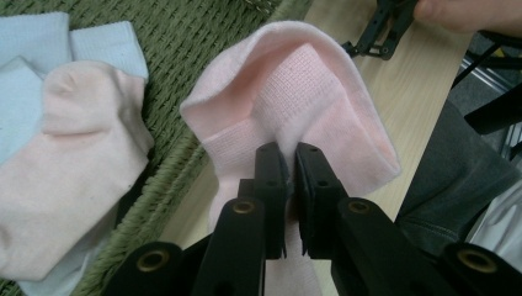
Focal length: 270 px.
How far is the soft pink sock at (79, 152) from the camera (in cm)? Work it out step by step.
Physical span ~ 15.5 cm
Edge pixels: (15, 278), (121, 71)
Span in the image = sqrt((121 - 15)**2 + (278 - 71)**2) = 233 px
Distance from the camera = focal length * physical span / span in the image = 270 * 15.5 / 233 = 18.0 cm
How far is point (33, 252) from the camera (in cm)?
16.9
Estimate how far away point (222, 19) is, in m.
0.27
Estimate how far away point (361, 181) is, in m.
0.13
